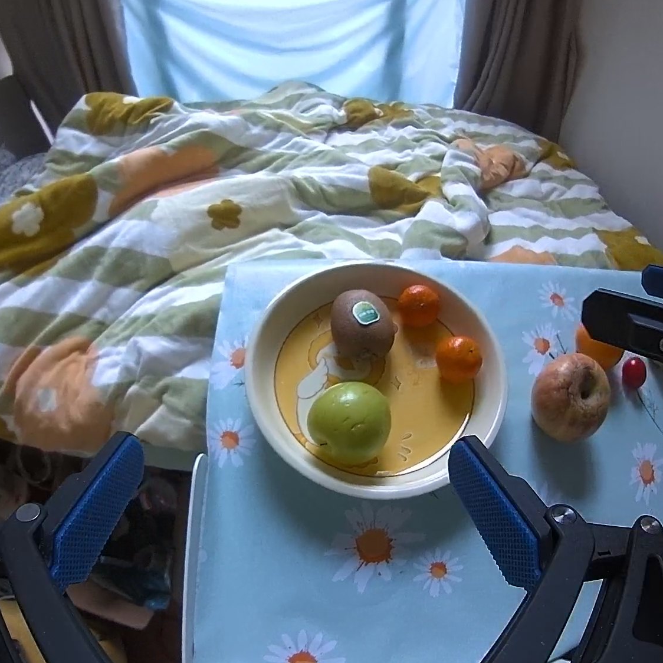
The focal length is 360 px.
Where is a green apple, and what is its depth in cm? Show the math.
Pixel: (351, 419)
Opposite edges: (322, 450), (380, 392)
Size in the image = sqrt((380 - 322)^2 + (450 - 392)^2) = 82 px
Physical size: about 5.2 cm
Distance from the camera = focal length * physical size / size in the image = 360 * 5.2 / 82 = 22.8 cm
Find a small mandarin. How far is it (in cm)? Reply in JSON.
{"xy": [459, 358], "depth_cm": 25.2}
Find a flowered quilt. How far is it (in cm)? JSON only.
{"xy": [62, 326], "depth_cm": 54.7}
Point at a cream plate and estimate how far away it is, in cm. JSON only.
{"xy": [292, 361], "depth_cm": 29.0}
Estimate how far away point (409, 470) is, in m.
0.234
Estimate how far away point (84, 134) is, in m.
0.739
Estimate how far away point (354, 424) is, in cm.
20.8
